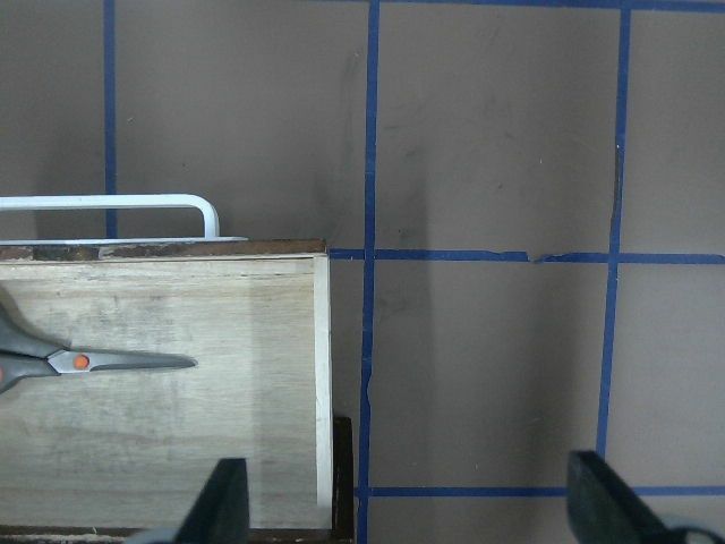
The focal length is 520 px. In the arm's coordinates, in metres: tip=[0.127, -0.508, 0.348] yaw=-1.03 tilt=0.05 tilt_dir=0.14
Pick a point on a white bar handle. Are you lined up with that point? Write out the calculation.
White bar handle: at (79, 201)
Where the gripper would land: (371, 315)
Offset right in the picture ≈ -0.217 m
Offset up in the picture ≈ 0.106 m
Picture right, in the arm's axes = (cos(yaw), sin(yaw)) = (cos(-1.03), sin(-1.03)) = (0.515, -0.857)
Picture up, in the arm's axes = (-sin(yaw), cos(yaw)) = (0.857, 0.515)
Move = offset right * picture right + offset up * picture up = -0.217 * (0.515, -0.857) + 0.106 * (0.857, 0.515) = (-0.021, 0.241) m
Goal = tip + move = (0.127, -0.508) + (-0.021, 0.241) = (0.106, -0.267) m
Distance to move = sqrt((-0.021)^2 + 0.241^2) = 0.242 m
Lined up (within 0.02 m)? 0.242 >= 0.02, so no
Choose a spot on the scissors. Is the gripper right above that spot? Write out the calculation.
Scissors: at (28, 356)
Where the gripper would land: (371, 315)
Offset right in the picture ≈ -0.257 m
Offset up in the picture ≈ -0.008 m
Picture right, in the arm's axes = (cos(yaw), sin(yaw)) = (cos(-1.03), sin(-1.03)) = (0.515, -0.857)
Picture up, in the arm's axes = (-sin(yaw), cos(yaw)) = (0.857, 0.515)
Move = offset right * picture right + offset up * picture up = -0.257 * (0.515, -0.857) + (-0.008) * (0.857, 0.515) = (-0.139, 0.216) m
Goal = tip + move = (0.127, -0.508) + (-0.139, 0.216) = (-0.012, -0.292) m
Distance to move = sqrt((-0.139)^2 + 0.216^2) = 0.257 m
Lined up (within 0.02 m)? 0.257 >= 0.02, so no
